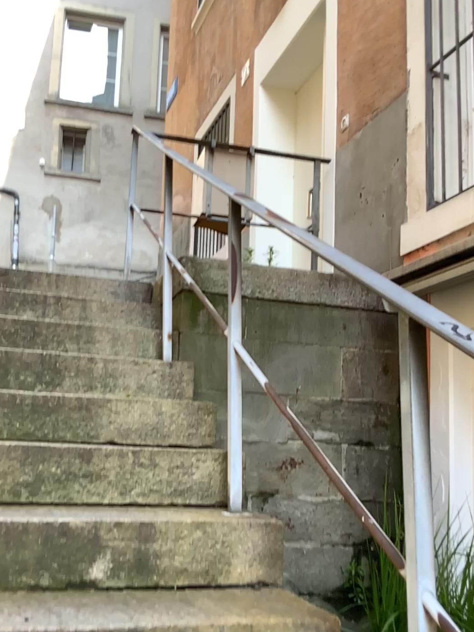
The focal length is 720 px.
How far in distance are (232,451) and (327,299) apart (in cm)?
157

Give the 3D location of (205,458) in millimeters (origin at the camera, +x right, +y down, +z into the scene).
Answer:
(-95, 440, 2191)

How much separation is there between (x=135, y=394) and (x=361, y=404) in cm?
121

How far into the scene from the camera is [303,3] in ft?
16.6

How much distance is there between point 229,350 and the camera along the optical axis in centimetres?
197

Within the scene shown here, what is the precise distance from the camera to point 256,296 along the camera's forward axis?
3.32 m

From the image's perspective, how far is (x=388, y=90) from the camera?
3.84 m

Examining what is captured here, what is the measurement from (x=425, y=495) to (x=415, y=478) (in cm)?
3

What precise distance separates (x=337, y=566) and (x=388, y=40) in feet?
8.79

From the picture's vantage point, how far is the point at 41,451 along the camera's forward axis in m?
2.03

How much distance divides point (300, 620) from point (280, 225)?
899mm

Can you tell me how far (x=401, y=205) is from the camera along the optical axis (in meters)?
3.62

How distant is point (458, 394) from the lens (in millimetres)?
2904

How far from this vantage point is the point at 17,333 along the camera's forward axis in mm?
2844

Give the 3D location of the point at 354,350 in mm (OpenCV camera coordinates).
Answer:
(551, 163, 3376)

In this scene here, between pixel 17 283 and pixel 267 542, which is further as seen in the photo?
pixel 17 283

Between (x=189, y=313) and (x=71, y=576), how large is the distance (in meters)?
1.85

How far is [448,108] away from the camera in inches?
135

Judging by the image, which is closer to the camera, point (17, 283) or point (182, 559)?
point (182, 559)

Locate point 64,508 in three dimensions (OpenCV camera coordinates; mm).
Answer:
(-434, 485, 1764)
